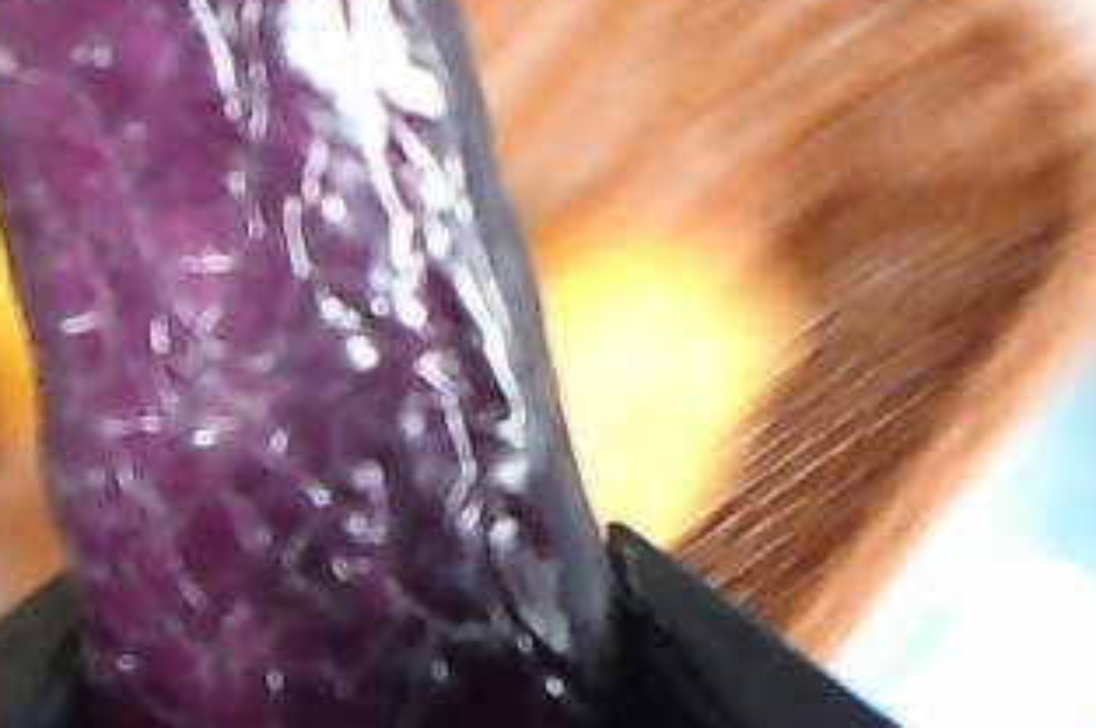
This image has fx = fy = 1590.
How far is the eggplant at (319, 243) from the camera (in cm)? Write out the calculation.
Physical size ≈ 3.1 cm
Edges: (27, 304), (500, 206)
Size in the image = √((500 − 27)² + (304 − 206)²) = 483 px
Depth = focal length × physical size ÷ size in the image = 1590 × 3.1 ÷ 483 = 10.2 cm
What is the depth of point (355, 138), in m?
0.10
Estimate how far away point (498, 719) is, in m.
0.10
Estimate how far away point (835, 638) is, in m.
0.34
